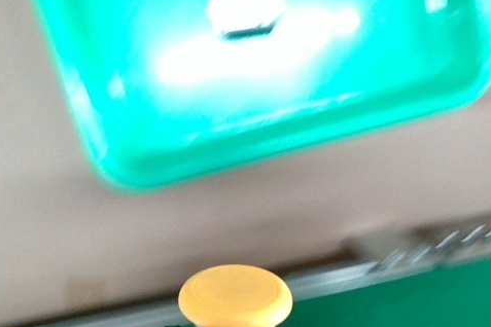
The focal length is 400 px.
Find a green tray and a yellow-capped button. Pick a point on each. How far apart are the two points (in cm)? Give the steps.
Green tray: pixel (174, 102), depth ≈ 25.5 cm
Yellow-capped button: pixel (234, 300), depth ≈ 13.8 cm
Gap across the image ≈ 10.9 cm
Depth gap = 25.5 - 13.8 = 11.7 cm
Total distance = √(gap across the image² + depth gap²) = √(10.9² + 11.7²) = 16.0 cm
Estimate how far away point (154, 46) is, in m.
0.247
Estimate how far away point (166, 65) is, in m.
0.250
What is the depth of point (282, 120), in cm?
25.8
